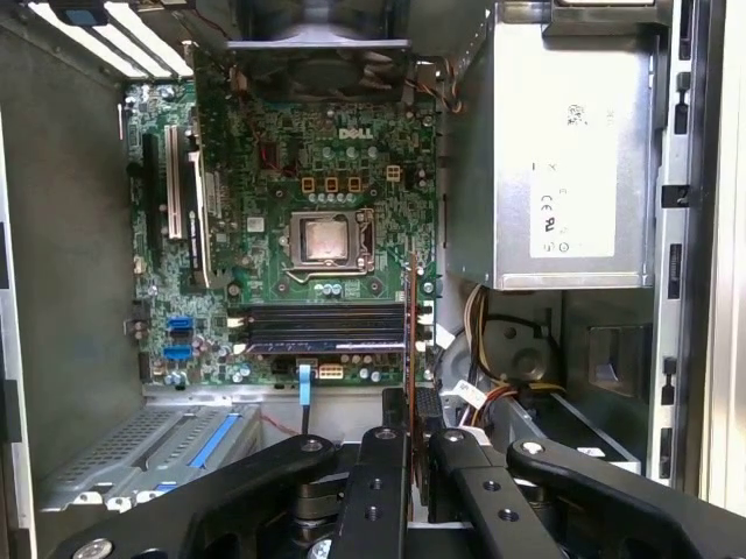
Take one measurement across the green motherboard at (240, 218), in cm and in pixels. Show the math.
Physical size ≈ 24.4 cm
Opposite edges: (133, 220), (436, 216)
Size in pixels = √((436 − 133)² + (220 − 216)²) = 303 px
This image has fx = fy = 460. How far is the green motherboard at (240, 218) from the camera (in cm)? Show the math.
Distance from the camera = focal length × physical size / size in pixels = 460 × 24.4 / 303 = 37.0 cm
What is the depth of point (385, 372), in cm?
38.2
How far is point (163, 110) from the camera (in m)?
0.360
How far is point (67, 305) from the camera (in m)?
0.293
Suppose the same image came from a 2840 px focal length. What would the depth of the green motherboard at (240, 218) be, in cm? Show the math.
Distance from the camera = focal length × physical size / size in pixels = 2840 × 24.4 / 303 = 228.7 cm
